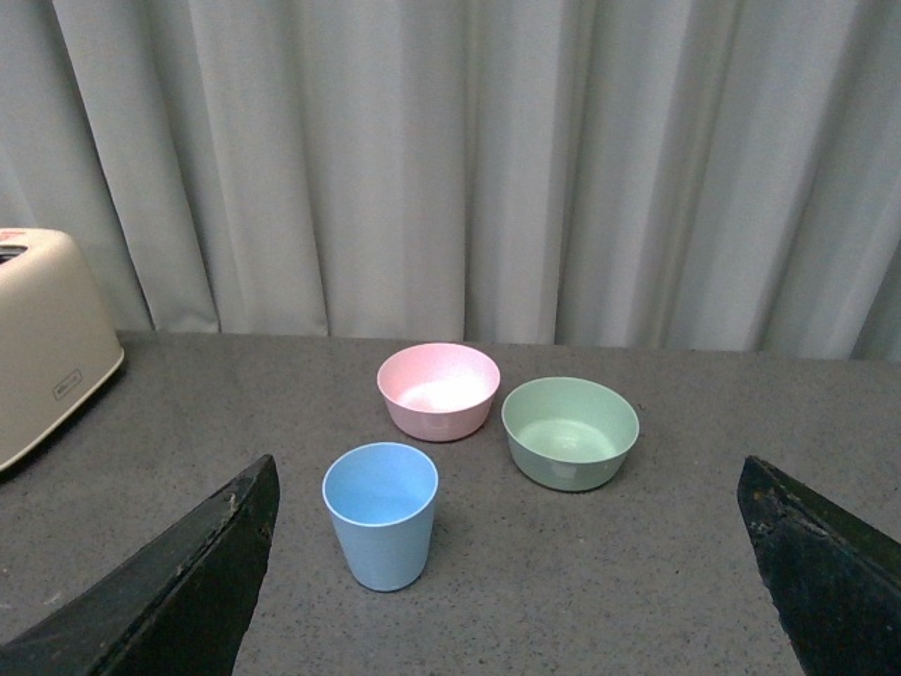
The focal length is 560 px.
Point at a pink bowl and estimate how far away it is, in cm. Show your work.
Position in the image: (438, 392)
Edges: (380, 392), (496, 392)
Size in pixels = 496 - 380 = 116 px
True size ≈ 11.4 cm
Depth = focal length * true size / size in pixels = 560 * 11.4 / 116 = 55.0 cm
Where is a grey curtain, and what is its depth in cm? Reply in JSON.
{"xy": [465, 157], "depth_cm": 60.8}
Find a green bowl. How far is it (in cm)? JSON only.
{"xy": [569, 433], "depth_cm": 54.1}
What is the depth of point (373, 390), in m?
0.610
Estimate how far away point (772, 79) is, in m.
0.556
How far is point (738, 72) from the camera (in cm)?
57.2
